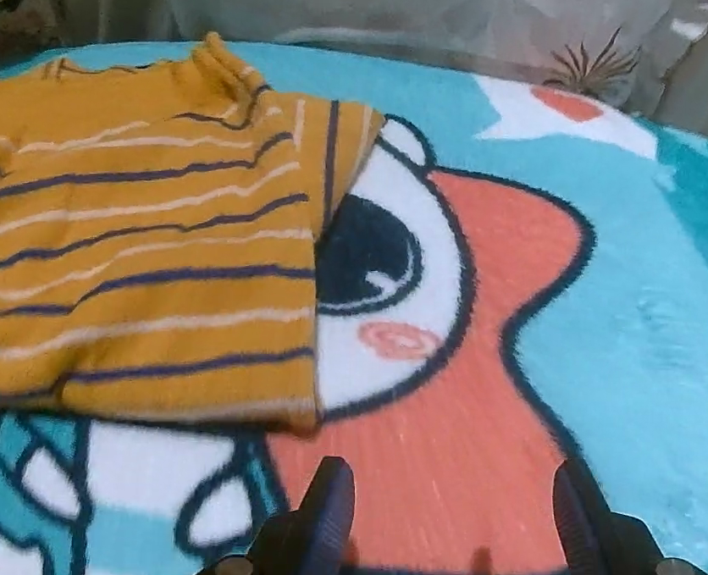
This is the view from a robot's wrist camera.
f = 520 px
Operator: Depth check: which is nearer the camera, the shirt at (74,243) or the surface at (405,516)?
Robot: The surface at (405,516)
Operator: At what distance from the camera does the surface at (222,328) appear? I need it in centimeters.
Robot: About 22.2 centimeters
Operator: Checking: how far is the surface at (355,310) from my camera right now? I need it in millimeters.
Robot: About 270 millimeters
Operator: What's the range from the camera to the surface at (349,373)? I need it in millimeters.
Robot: About 250 millimeters
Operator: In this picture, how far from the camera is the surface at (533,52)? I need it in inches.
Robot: About 15.0 inches
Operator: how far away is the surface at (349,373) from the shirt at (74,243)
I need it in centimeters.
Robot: About 15.9 centimeters
